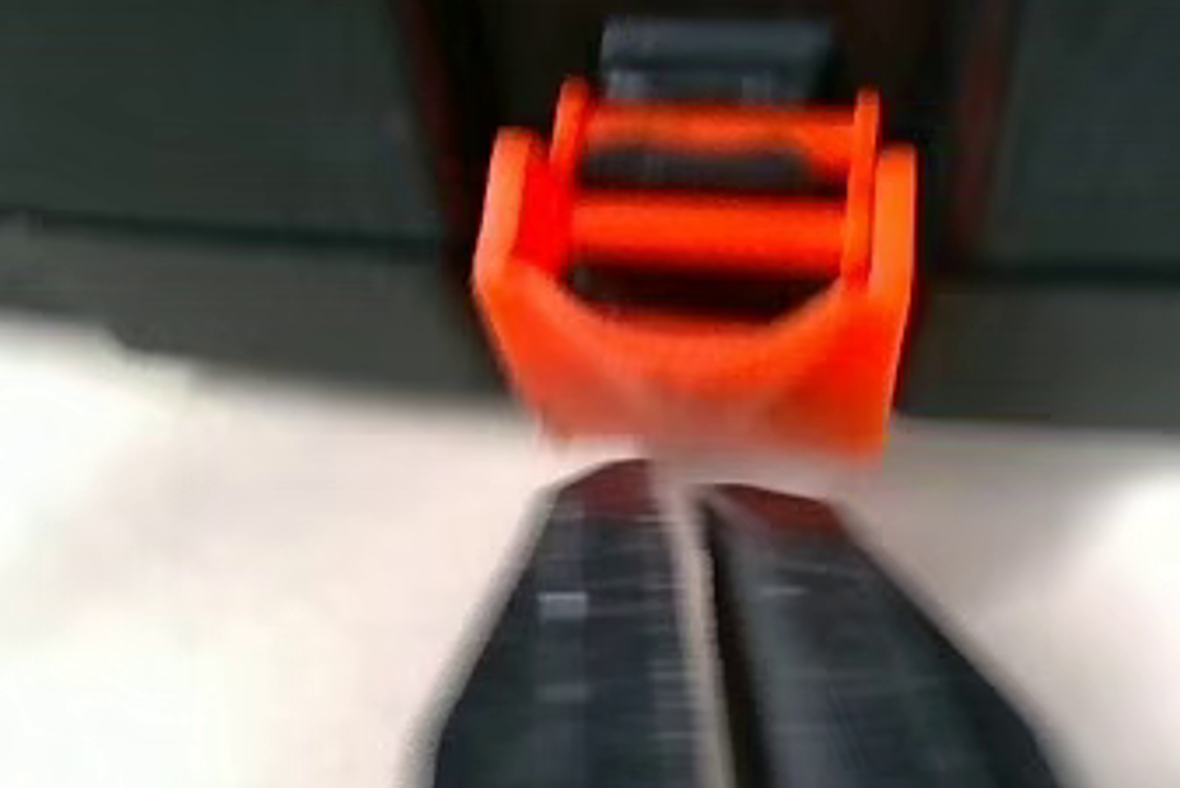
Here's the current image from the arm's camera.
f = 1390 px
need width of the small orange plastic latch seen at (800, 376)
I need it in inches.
1.1
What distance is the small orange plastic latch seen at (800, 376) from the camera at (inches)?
3.9
